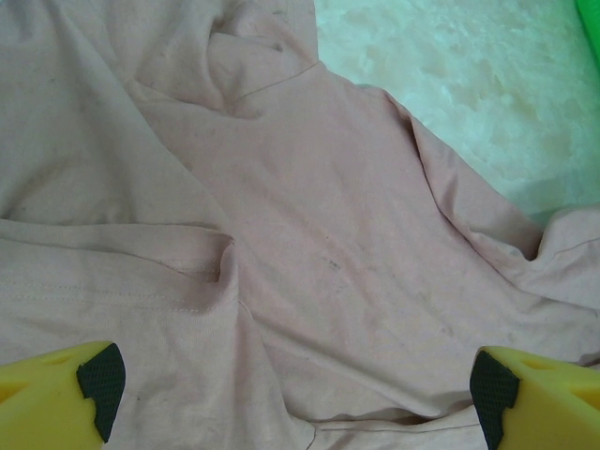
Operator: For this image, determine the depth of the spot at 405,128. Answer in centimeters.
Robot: Approximately 29.6 centimeters.
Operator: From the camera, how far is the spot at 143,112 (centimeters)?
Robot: Approximately 21.8 centimeters.
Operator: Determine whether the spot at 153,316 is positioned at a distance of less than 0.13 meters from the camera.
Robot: No.
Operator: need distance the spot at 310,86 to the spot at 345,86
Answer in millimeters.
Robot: Approximately 30 millimeters.
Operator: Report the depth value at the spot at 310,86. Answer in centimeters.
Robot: Approximately 26.9 centimeters.
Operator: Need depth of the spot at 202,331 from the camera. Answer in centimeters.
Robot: Approximately 20.4 centimeters.
